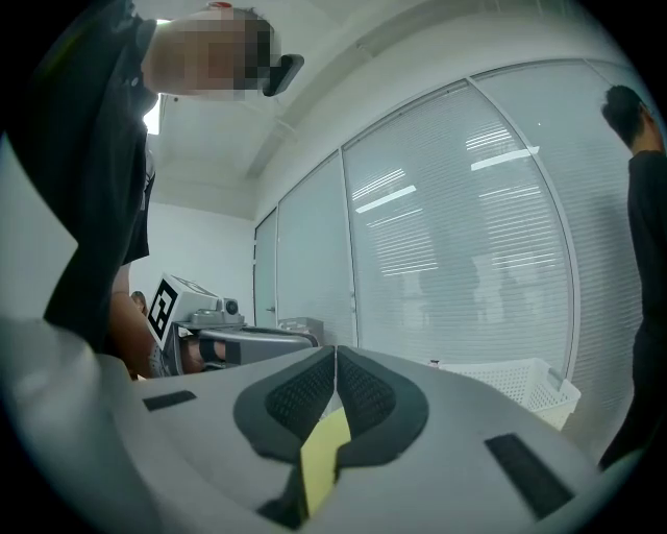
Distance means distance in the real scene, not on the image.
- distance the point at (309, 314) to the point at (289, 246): 2.4 feet
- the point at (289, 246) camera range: 5.2 feet
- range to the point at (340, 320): 3.4 feet
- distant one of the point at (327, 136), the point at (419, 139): the point at (327, 136)
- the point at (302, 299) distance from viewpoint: 4.5 feet
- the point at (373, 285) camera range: 2.9 feet
